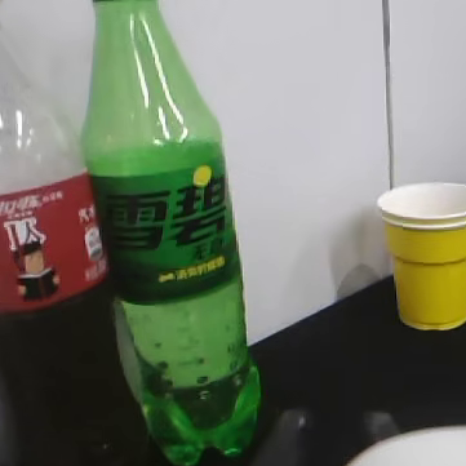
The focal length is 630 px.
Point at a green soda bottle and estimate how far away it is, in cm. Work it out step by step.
Position in the image: (172, 258)
Opposite edges: (103, 239), (233, 219)
Span in pixels = √((233 − 103)² + (239 − 219)²) = 132 px
Physical span ≈ 5.6 cm
Distance = focal length × physical span / span in pixels = 630 × 5.6 / 132 = 26.7 cm
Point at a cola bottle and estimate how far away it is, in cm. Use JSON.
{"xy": [17, 279], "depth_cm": 23.4}
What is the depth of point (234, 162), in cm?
38.1
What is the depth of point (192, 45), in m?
0.345
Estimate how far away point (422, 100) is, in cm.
48.7
